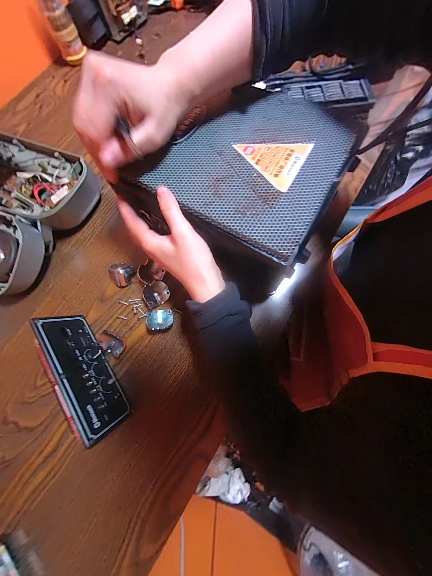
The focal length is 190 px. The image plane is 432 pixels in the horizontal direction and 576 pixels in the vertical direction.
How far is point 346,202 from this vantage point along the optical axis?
0.979 ft

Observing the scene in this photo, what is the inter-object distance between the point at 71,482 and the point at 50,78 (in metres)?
0.703

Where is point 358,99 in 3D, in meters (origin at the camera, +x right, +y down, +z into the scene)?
(0.246, -0.325, 0.326)

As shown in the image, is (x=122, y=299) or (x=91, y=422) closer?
(x=91, y=422)

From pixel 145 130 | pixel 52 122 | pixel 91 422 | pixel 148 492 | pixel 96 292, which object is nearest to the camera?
pixel 145 130

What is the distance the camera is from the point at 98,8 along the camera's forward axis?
36.6 cm

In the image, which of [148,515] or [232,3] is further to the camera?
[148,515]

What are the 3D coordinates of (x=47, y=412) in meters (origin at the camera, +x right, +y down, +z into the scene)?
(-0.216, 0.159, 0.242)

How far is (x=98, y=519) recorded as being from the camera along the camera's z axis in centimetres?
20.8

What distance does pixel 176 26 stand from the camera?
0.415m

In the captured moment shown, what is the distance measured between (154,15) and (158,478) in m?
0.845

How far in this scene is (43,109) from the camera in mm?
376

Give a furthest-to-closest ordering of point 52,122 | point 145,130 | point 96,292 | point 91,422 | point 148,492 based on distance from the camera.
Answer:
point 52,122 > point 96,292 > point 148,492 > point 91,422 > point 145,130

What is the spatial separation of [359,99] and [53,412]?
66.9cm

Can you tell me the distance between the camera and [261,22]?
168mm

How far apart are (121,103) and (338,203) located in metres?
0.308

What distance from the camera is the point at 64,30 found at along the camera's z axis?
363 mm

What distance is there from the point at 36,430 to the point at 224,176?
1.242 ft

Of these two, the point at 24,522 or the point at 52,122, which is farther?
the point at 52,122

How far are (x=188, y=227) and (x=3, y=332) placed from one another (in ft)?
1.023

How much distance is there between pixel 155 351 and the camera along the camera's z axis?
259 mm

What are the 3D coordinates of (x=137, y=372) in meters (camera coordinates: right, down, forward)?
(-0.105, 0.112, 0.253)

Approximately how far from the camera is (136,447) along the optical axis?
227 millimetres
